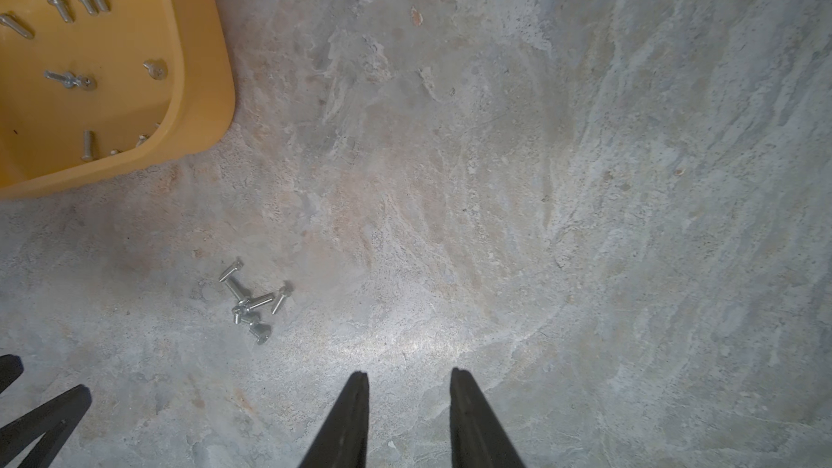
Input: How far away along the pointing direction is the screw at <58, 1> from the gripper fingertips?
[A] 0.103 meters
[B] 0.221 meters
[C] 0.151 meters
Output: B
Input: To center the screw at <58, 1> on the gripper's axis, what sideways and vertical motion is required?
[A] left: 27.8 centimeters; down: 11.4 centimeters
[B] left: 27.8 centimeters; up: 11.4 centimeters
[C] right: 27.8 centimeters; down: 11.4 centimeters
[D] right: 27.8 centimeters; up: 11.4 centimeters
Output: B
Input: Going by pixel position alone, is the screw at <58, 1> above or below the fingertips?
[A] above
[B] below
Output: A
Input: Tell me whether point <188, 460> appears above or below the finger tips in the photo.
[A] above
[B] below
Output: B
